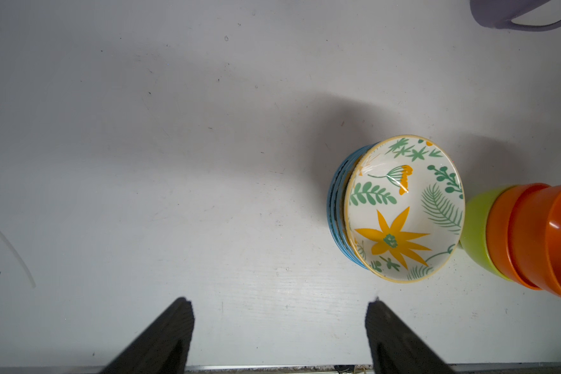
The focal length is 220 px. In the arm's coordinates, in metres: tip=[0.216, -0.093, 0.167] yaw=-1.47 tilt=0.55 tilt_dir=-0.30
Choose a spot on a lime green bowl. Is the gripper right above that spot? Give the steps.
Lime green bowl: pixel (475, 232)
Going straight down, the gripper lands at: (249, 239)
Offset right in the image ≈ 0.272 m
Offset up in the image ≈ 0.005 m
Image right, in the arm's axes = (cos(yaw), sin(yaw)) = (cos(-1.47), sin(-1.47)) = (0.101, -0.995)
Image up, in the arm's axes = (-sin(yaw), cos(yaw)) = (0.995, 0.101)
Move = offset right × image right + offset up × image up = 0.272 × (0.101, -0.995) + 0.005 × (0.995, 0.101) = (0.032, -0.270) m
Target = tip + move = (0.216, -0.093) + (0.032, -0.270) = (0.248, -0.363) m
Length of the move = √(0.032² + (-0.270)²) = 0.272 m
Lined up (within 0.02 m)? 0.272 ≥ 0.02, so no
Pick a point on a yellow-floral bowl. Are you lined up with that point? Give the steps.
Yellow-floral bowl: pixel (407, 209)
Going straight down, the gripper lands at: (249, 239)
Offset right in the image ≈ 0.165 m
Offset up in the image ≈ 0.033 m
Image right, in the arm's axes = (cos(yaw), sin(yaw)) = (cos(-1.47), sin(-1.47)) = (0.101, -0.995)
Image up, in the arm's axes = (-sin(yaw), cos(yaw)) = (0.995, 0.101)
Move = offset right × image right + offset up × image up = 0.165 × (0.101, -0.995) + 0.033 × (0.995, 0.101) = (0.050, -0.161) m
Target = tip + move = (0.216, -0.093) + (0.050, -0.161) = (0.266, -0.254) m
Length of the move = √(0.050² + (-0.161)²) = 0.169 m
Lined up (within 0.02 m)? 0.169 ≥ 0.02, so no
